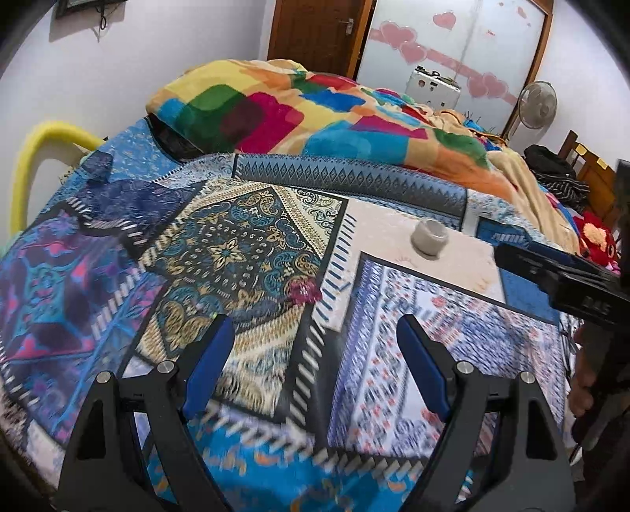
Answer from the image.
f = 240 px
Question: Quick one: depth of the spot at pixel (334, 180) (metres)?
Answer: It's 0.355 metres away.

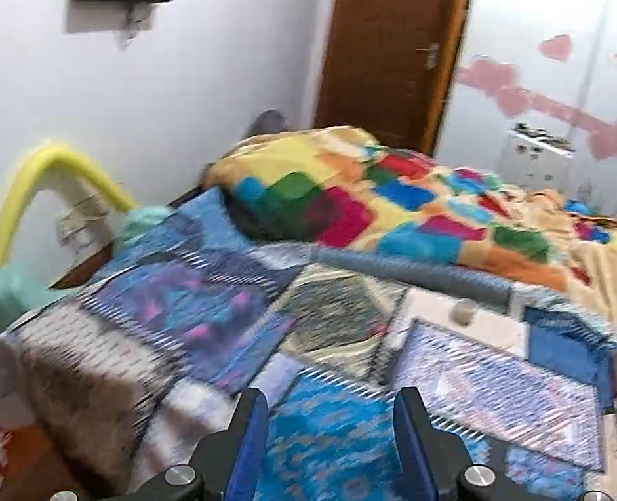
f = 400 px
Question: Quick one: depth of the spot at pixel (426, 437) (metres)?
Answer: It's 0.088 metres away.

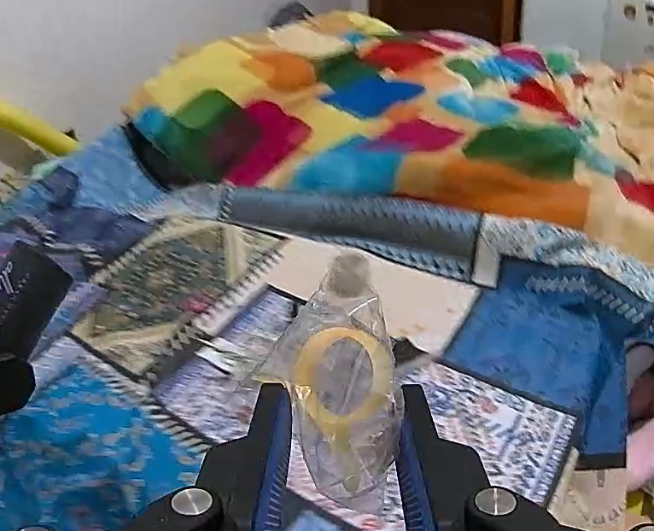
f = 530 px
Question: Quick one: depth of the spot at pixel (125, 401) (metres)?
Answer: It's 0.418 metres away.

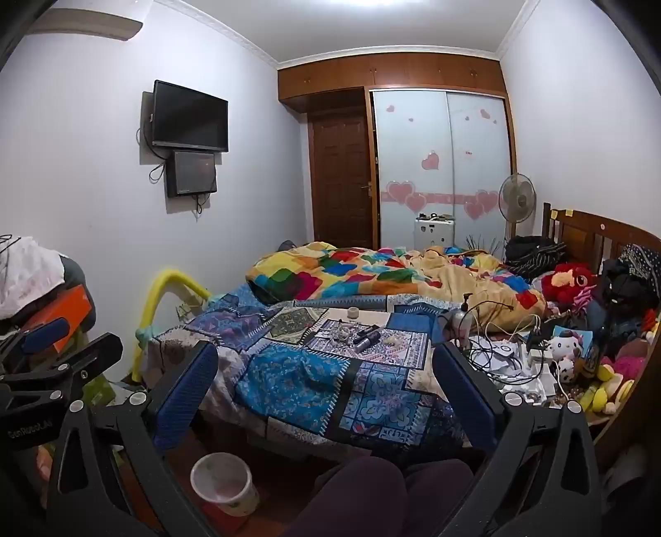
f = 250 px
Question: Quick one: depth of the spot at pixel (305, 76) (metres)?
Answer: It's 2.171 metres away.

